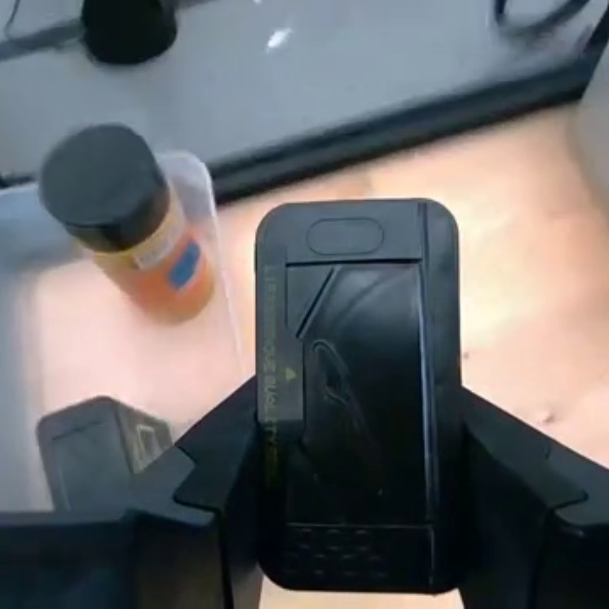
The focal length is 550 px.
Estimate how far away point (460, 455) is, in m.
0.080
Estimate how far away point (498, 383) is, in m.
0.277
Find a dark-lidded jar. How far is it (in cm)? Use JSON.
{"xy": [110, 202], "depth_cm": 19.8}
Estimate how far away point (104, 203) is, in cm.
19.8
